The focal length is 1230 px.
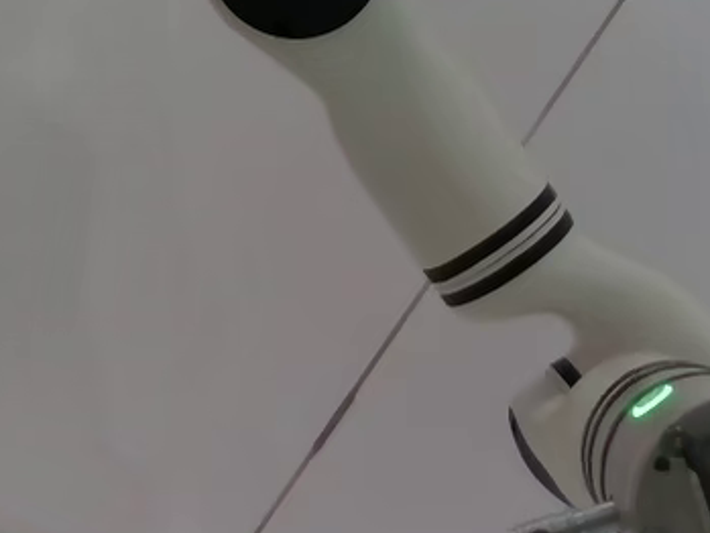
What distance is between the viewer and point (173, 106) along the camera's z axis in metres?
0.68

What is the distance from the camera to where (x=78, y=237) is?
684 mm

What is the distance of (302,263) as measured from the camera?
69.4cm

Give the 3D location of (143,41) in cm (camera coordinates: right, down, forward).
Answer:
(-11.4, -12.2, 67.5)

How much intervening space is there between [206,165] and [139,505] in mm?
198

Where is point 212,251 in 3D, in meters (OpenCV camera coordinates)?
(-0.079, -0.008, 0.690)

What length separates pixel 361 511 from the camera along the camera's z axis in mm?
723

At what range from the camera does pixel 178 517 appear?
0.71m

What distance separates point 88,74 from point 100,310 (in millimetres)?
129

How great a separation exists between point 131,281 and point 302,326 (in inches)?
3.84

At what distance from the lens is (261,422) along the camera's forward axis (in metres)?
0.71

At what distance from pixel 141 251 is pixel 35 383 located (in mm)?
94

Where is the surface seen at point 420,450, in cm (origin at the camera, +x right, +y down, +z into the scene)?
(3.8, 10.8, 72.0)

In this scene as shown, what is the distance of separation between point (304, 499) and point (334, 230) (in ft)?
0.53

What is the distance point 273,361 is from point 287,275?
1.98 inches

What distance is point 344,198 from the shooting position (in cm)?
68.1

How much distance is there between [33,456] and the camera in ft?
2.30

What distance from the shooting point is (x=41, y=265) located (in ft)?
2.25
